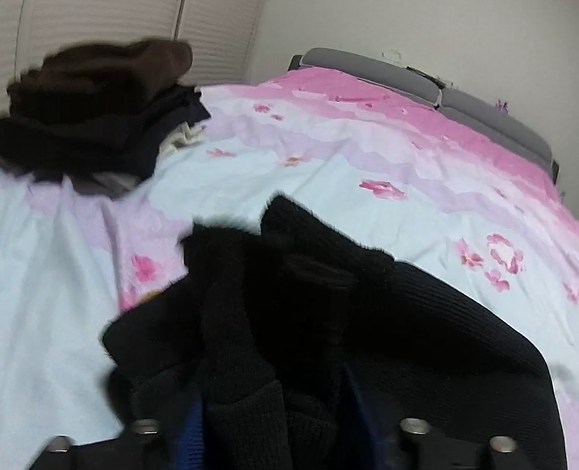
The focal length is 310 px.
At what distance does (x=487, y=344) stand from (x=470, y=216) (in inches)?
14.97

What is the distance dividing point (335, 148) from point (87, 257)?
1.528 ft

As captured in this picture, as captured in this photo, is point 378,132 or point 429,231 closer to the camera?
point 429,231

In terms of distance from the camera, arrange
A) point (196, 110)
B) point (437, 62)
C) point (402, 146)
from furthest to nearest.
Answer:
1. point (437, 62)
2. point (402, 146)
3. point (196, 110)

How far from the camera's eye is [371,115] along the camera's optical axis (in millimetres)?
1199

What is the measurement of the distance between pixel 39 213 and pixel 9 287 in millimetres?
109

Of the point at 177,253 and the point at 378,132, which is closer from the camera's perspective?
the point at 177,253

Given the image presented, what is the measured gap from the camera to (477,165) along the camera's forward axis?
87.1cm

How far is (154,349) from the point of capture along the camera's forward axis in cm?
11.5

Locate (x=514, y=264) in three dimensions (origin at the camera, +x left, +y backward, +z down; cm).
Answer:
(-30.9, -35.0, 2.8)

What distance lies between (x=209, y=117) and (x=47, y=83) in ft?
1.113

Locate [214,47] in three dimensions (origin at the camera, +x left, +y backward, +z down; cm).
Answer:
(48.1, -180.8, -128.3)

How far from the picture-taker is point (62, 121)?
30.6 centimetres

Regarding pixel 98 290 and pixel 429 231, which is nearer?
pixel 98 290

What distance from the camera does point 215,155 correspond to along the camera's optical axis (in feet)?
1.511

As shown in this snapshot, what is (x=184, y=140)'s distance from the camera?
1.550 ft

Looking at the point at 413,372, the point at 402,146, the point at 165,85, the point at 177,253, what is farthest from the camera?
the point at 402,146

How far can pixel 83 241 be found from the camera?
0.215 meters

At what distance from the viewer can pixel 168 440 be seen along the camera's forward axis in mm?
62

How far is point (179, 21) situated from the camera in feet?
4.545

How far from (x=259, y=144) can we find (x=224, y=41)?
5.953ft

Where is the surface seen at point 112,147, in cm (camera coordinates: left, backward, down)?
(19.8, -30.8, -10.7)

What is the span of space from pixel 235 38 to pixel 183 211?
2.230 meters
